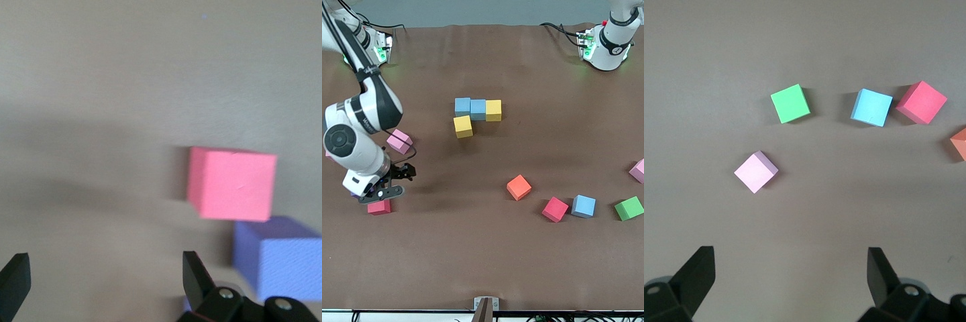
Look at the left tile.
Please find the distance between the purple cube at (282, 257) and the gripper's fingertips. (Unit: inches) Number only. 7.0
